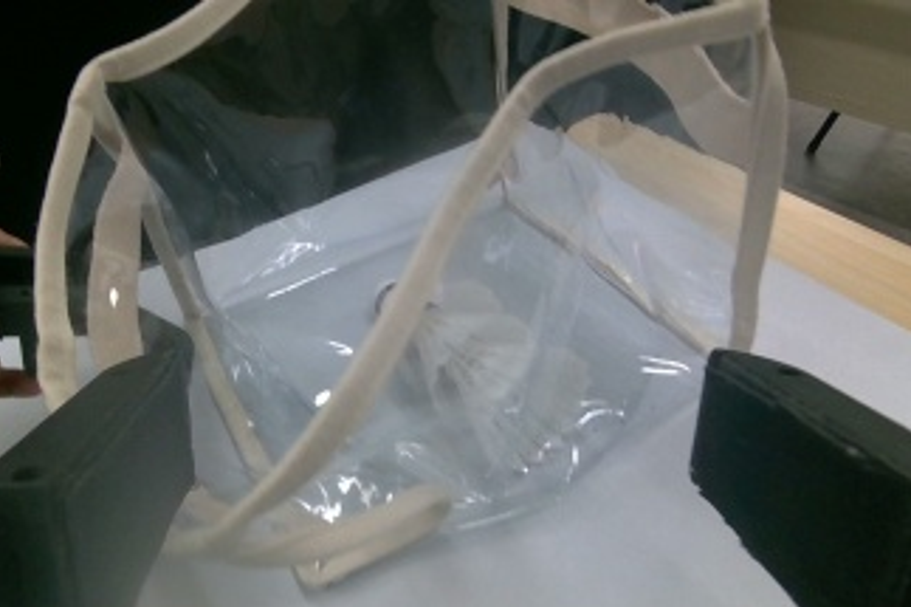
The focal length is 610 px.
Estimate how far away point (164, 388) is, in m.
0.09
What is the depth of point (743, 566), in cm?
25.0
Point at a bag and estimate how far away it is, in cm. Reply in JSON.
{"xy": [455, 374], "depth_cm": 33.6}
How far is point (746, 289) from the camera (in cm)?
25.0
